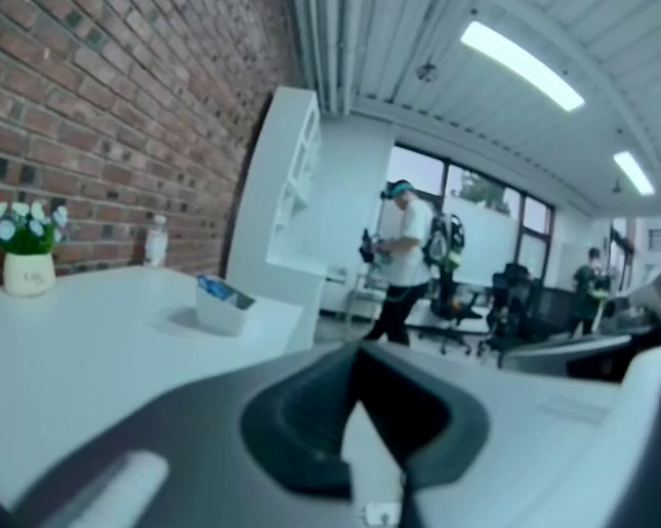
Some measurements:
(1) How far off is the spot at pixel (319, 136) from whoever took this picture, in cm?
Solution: About 174.0 cm.
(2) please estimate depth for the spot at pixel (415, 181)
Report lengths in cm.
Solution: About 267.7 cm.
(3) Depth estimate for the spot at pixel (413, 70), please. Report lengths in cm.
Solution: About 150.2 cm.
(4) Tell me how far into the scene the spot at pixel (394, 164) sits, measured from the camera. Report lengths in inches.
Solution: About 104.1 in.
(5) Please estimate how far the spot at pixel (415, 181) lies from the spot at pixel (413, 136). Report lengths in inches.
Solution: About 25.7 in.
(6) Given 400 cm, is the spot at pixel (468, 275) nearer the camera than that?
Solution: Yes.
